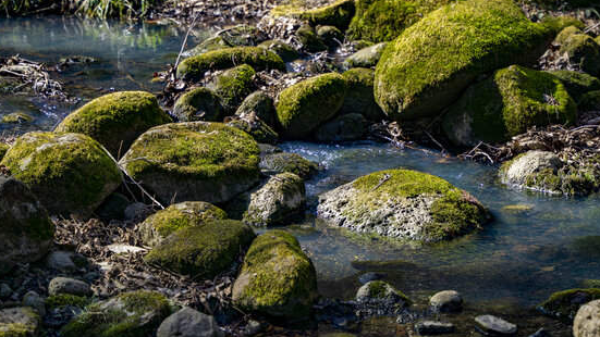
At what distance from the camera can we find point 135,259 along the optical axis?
197 inches

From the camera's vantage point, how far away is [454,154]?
8.06 metres

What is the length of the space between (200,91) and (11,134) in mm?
2463

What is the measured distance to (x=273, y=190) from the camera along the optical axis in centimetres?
625

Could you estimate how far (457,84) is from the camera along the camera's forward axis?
320 inches

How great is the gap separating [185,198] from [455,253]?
2.66 meters

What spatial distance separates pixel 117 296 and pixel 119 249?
93 cm

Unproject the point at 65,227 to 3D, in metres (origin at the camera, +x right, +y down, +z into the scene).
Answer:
(-1.98, 0.50, 5.40)

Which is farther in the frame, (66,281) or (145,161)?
(145,161)

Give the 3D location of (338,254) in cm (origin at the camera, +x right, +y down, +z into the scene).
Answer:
(33, 75, 552)

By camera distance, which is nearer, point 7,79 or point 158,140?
point 158,140

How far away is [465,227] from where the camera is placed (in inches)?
231

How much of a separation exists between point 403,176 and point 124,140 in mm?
3100

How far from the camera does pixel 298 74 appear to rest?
9.54m

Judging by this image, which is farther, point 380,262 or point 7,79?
point 7,79

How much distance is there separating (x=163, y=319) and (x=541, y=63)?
7440mm

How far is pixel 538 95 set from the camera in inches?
311

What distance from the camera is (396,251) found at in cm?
554

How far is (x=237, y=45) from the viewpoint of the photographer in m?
11.3

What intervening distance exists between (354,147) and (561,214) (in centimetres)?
292

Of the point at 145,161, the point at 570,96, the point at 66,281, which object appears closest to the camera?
the point at 66,281

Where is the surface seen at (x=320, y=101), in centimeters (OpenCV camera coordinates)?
(27, -89, 837)

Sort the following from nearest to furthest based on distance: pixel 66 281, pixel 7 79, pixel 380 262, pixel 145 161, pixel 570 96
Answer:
pixel 66 281 → pixel 380 262 → pixel 145 161 → pixel 570 96 → pixel 7 79
